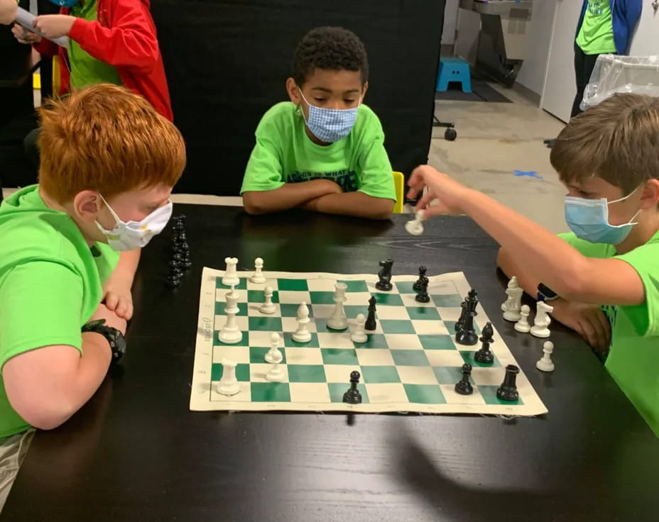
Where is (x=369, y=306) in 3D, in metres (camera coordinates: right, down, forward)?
(0.08, 0.09, 1.43)

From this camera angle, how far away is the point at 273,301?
1.51 metres

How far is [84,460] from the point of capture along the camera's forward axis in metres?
0.98

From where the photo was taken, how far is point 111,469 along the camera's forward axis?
38.0 inches

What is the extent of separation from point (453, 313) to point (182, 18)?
2.61 m

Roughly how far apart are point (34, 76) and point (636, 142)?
4.18m

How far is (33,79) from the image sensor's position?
14.1 feet

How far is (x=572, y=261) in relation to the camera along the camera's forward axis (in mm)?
1256

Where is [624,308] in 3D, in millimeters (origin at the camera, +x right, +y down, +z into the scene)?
(540, 86, 1329)

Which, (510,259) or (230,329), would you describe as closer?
(230,329)

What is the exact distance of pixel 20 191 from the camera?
1353 millimetres

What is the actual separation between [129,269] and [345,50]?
1010 mm

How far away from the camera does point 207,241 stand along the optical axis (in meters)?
1.79

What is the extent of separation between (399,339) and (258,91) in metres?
2.59

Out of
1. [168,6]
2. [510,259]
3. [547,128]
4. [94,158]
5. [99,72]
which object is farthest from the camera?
[547,128]

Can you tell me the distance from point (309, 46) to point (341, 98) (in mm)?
202

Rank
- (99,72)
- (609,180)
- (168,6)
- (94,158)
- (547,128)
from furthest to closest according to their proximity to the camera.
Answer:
(547,128)
(168,6)
(99,72)
(609,180)
(94,158)

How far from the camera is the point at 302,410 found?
1.13 m

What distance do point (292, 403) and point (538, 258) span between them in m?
0.50

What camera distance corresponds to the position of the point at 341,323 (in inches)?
55.8

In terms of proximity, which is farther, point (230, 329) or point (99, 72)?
point (99, 72)

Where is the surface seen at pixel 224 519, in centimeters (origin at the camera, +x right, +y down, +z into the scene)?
(-13, 32, 90)

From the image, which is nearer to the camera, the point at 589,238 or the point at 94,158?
the point at 94,158
